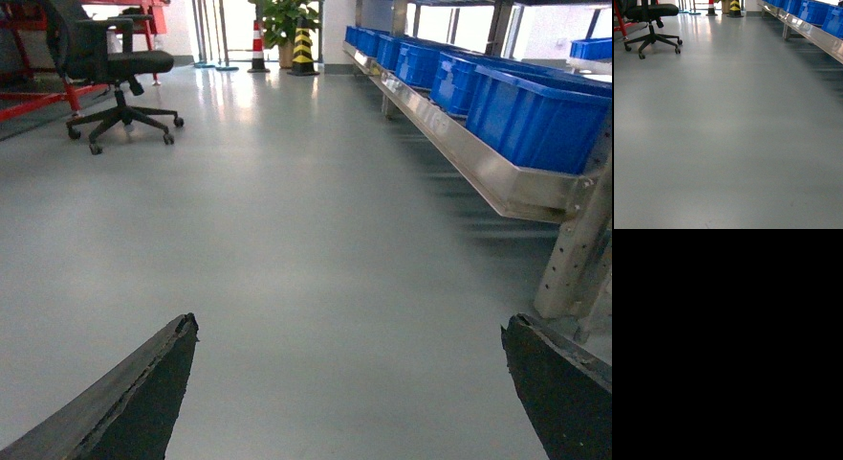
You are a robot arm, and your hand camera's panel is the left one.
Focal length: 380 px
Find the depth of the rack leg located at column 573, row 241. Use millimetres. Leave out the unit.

786

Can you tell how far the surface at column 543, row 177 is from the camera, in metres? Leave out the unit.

0.768

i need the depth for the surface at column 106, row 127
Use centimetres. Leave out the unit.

204.7

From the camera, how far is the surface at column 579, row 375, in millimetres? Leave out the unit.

73

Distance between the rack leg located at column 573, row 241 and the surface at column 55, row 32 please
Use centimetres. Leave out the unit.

232.0

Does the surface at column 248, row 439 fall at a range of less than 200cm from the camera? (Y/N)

Y

